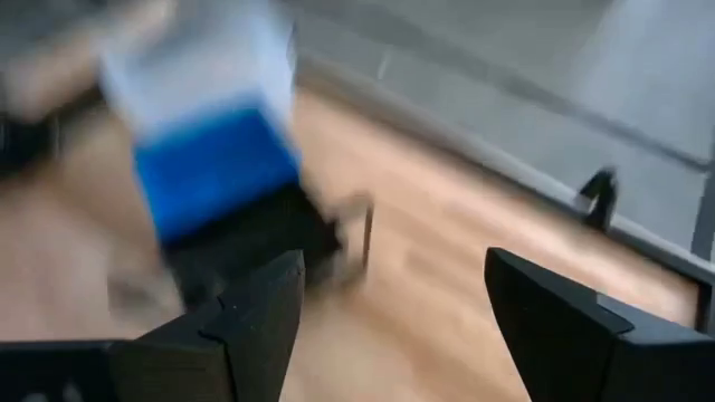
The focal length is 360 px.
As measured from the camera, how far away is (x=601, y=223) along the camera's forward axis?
501mm

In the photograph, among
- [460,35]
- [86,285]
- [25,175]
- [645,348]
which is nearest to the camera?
[645,348]

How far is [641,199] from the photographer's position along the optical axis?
5.451 ft

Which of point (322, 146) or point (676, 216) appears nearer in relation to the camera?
point (322, 146)

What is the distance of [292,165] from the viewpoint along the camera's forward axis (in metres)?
0.40

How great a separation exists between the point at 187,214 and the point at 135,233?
16.3 centimetres

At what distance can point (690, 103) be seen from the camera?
6.625 ft

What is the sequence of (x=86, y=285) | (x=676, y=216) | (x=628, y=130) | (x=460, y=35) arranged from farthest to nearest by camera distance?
(x=460, y=35) > (x=628, y=130) > (x=676, y=216) > (x=86, y=285)

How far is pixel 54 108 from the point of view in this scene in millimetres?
572

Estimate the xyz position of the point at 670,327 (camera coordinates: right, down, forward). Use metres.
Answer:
(0.053, 0.022, 0.062)

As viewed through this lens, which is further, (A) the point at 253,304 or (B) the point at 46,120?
(B) the point at 46,120

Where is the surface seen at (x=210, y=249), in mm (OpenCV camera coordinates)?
(-166, 52, 389)

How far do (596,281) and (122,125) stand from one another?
28.66 inches

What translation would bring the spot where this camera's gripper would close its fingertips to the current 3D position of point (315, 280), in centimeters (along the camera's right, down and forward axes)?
(-6.6, 7.0, 29.6)

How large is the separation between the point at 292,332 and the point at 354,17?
2538 mm

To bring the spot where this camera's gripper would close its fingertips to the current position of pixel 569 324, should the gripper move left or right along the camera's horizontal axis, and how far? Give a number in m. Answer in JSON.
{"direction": "right", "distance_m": 0.029}

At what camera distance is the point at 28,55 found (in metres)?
0.64

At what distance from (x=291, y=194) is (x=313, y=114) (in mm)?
233

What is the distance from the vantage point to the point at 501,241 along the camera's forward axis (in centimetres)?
48.8

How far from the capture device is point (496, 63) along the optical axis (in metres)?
2.14

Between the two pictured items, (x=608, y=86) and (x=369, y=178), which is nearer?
(x=369, y=178)

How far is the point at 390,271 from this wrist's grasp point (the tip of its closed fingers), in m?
0.36

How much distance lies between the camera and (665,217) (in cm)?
161.0

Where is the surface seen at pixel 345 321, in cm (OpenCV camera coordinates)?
(-2.3, 14.0, 42.6)

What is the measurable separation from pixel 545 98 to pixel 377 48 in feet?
3.29

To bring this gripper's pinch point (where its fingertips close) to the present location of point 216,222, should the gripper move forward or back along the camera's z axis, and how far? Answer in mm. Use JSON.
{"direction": "forward", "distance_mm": 281}

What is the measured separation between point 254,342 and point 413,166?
49.5cm
